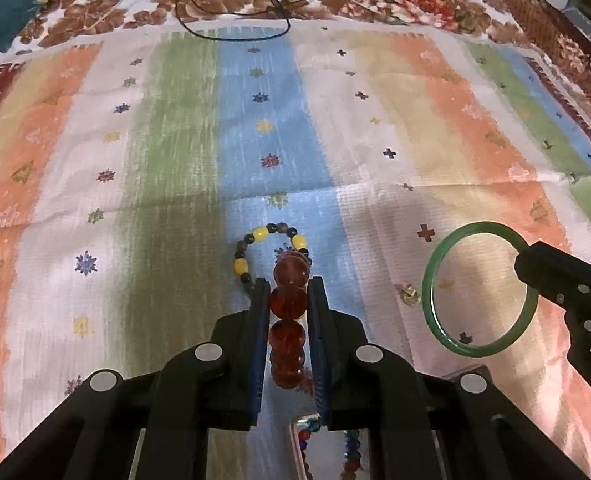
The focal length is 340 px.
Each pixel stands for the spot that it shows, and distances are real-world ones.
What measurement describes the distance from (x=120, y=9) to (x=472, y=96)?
0.712 m

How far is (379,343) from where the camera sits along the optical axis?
269 mm

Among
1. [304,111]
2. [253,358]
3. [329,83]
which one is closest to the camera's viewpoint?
[253,358]

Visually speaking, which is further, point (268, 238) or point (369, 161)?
point (369, 161)

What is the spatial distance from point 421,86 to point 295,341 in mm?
485

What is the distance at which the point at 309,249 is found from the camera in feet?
1.019

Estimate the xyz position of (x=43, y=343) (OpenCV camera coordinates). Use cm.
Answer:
(-21.7, 9.7, 22.7)

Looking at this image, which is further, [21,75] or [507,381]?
[21,75]

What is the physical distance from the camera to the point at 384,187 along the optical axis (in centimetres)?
35.0

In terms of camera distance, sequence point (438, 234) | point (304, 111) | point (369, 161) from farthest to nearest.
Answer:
1. point (304, 111)
2. point (369, 161)
3. point (438, 234)

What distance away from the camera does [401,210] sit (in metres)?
0.337

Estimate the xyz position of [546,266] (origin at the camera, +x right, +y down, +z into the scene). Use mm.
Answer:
(127, 17, 138)

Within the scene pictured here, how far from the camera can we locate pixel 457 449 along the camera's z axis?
5.5cm

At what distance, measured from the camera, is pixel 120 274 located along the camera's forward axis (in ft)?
0.898

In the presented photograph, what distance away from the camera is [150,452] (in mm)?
47

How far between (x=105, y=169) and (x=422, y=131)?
392 mm

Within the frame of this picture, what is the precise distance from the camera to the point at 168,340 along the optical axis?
0.823ft

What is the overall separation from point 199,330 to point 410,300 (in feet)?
0.597

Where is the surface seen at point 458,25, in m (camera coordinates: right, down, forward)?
(0.395, -0.495, 0.622)

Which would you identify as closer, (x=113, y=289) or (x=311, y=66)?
(x=113, y=289)

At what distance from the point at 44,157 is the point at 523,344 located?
1.894 feet

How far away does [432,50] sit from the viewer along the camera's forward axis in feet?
1.786

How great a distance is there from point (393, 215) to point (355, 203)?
1.61 inches
